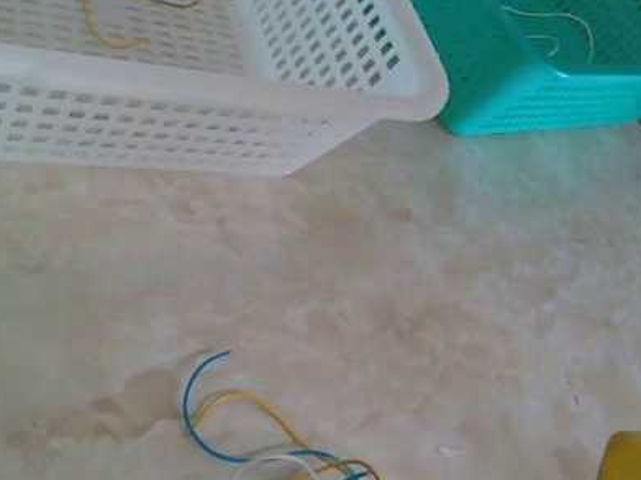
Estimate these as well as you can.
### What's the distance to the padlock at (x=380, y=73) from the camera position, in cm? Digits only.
no padlock in view

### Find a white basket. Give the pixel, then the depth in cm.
(x=168, y=123), 27.9 cm

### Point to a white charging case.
not in frame

